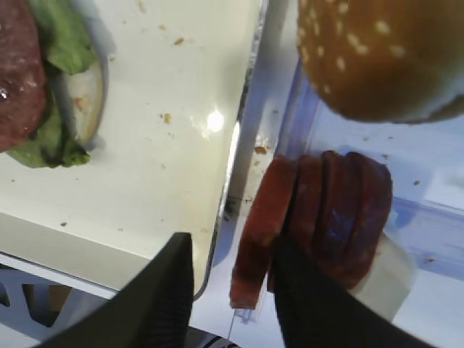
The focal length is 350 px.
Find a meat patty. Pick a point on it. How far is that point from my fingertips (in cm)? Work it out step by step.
Where the fingertips would meet: pixel (233, 261), depth ~ 11.9 cm
Meat patty: pixel (268, 213), depth ~ 12.6 cm
Ahead = object depth - fingertip depth = 12.6 - 11.9 = 0.7 cm
Right of the fingertips ~ 1.3 cm
Down from the fingertips ~ -1.5 cm
Straight-line distance = sqrt(ahead**2 + right**2 + down**2) = sqrt(0.7**2 + 1.3**2 + (-1.5)**2) = 2.1 cm
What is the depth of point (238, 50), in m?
0.170
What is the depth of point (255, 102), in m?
0.179
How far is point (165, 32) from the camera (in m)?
0.174
